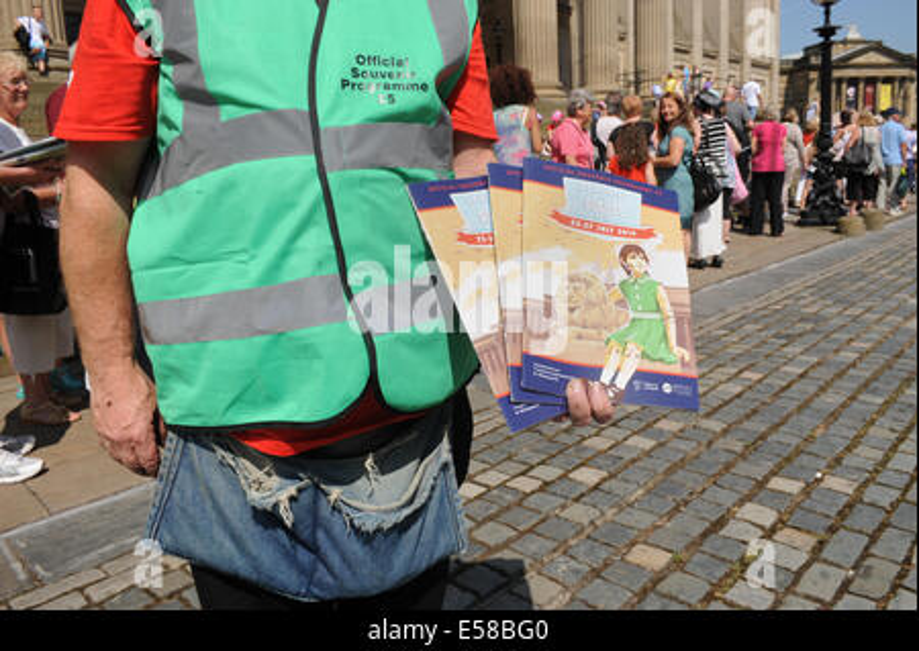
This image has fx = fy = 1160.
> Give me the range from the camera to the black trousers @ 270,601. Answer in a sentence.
Relative to the camera, the black trousers @ 270,601 sits at a depth of 145.7 cm.
